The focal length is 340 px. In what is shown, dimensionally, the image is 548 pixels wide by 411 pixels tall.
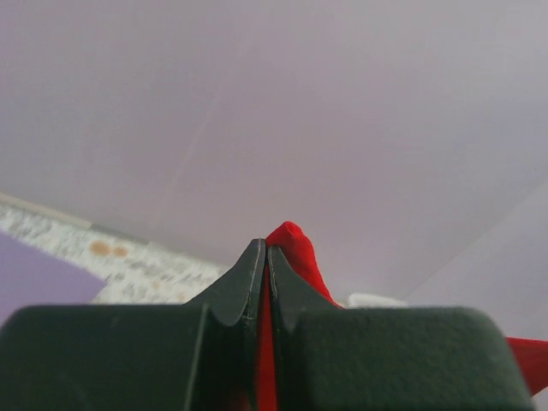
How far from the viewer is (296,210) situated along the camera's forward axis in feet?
2.615

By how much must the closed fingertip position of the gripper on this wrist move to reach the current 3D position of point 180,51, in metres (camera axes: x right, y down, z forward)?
(-0.145, -0.281, 0.410)

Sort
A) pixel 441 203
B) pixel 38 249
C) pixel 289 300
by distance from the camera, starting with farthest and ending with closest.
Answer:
pixel 441 203 > pixel 38 249 > pixel 289 300

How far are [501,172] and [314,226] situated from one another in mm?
485

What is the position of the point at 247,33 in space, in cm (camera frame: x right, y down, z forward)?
(-3.4, -29.4, 56.1)

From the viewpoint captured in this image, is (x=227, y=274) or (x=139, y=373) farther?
(x=227, y=274)

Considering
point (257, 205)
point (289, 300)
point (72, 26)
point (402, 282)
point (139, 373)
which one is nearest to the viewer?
point (139, 373)

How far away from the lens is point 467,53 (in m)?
0.639

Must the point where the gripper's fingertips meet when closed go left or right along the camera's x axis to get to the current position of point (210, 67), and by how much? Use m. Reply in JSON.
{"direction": "left", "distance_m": 0.098}

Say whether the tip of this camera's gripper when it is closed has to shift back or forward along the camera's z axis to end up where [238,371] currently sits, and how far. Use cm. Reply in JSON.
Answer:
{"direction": "back", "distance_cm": 9.4}

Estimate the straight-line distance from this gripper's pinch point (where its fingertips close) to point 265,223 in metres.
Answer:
0.657

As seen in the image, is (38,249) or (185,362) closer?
(185,362)

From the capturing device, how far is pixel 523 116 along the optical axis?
29.20 inches

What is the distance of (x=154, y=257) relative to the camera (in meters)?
0.768

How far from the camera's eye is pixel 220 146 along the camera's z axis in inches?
26.47

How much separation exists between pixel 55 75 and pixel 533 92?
93.4 centimetres

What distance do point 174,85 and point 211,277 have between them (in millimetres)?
449

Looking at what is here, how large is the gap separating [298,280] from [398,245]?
90.7 cm

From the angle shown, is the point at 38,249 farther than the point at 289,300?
Yes

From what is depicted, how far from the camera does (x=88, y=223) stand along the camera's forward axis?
0.725 metres

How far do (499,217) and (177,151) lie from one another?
87.6 cm

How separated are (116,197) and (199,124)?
24.0 cm

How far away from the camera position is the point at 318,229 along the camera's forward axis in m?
0.845

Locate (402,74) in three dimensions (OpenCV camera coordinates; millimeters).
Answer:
(260, -258, 644)

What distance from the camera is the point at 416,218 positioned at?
87.9 centimetres

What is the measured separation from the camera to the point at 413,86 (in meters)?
0.661

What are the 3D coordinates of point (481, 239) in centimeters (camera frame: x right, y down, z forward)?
(60.8, 8.7, 94.3)
